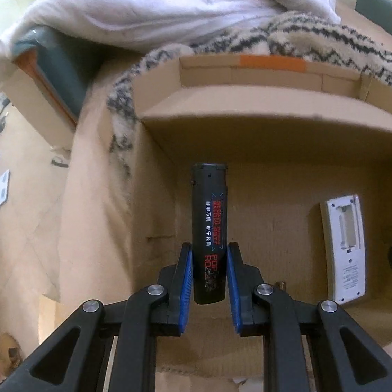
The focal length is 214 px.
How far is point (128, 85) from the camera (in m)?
0.278
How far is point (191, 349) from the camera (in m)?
0.144
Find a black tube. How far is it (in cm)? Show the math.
Position in the image: (209, 231)
Edges: (191, 234), (227, 234)
Size in pixels = 227 − 191 = 36 px
Actual size ≈ 1.9 cm
Distance from the camera = focal length × actual size ÷ size in pixels = 214 × 1.9 ÷ 36 = 11.3 cm
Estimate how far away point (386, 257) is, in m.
0.197
